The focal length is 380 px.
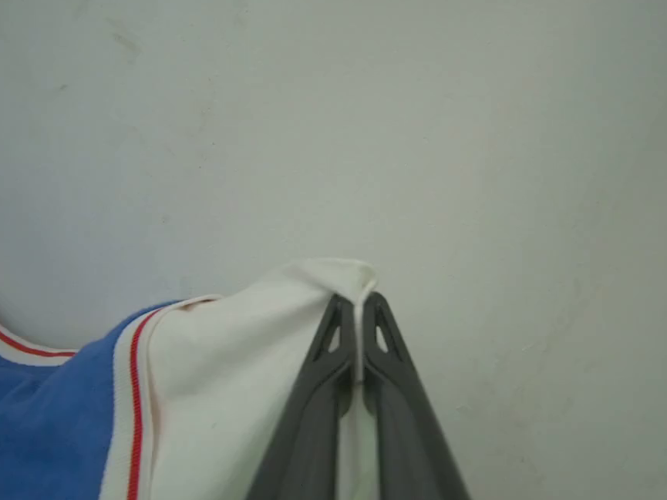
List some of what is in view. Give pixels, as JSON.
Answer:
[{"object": "garment", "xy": [224, 364]}]

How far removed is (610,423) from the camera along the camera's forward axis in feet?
0.70

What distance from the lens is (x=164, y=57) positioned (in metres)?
0.22

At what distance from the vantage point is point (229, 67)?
0.22 m

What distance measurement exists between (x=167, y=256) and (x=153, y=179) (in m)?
0.04

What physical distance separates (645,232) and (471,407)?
0.14 meters

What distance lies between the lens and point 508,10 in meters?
0.20

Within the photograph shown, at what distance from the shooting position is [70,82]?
0.730 feet

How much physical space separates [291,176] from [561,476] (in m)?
0.24

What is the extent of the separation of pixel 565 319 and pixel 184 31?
0.27 metres

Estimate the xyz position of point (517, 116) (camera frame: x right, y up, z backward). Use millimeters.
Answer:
(101, 74, -204)

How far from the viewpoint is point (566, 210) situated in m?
0.21

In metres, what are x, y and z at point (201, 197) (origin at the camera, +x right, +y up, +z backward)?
(-0.074, 0.029, -0.220)

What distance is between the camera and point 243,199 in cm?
21.9

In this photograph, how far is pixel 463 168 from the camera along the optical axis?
0.688 feet
